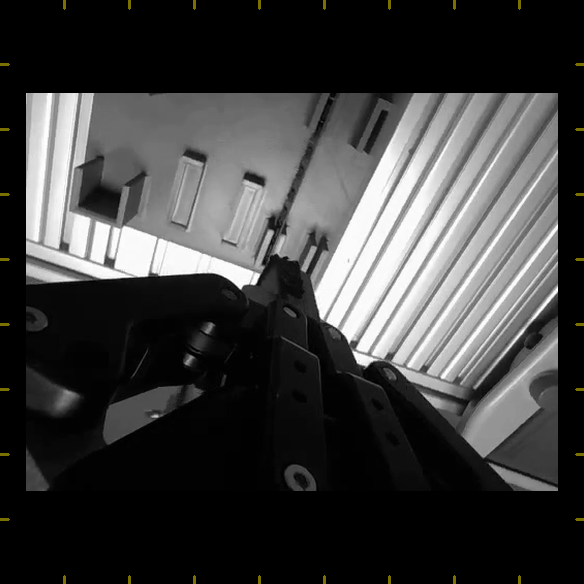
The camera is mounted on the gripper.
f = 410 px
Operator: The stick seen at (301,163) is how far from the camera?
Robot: 0.307 m.
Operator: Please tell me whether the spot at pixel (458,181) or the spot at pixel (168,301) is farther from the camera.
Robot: It's the spot at pixel (458,181).
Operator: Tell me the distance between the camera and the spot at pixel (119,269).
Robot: That's 0.354 m.
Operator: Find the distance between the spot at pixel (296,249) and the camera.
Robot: Roughly 0.339 m from the viewpoint.
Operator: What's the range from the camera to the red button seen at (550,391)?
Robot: It's 0.349 m away.
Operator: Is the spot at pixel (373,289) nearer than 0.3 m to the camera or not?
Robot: Nope.
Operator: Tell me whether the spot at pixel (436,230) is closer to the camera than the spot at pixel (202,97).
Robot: Nope.
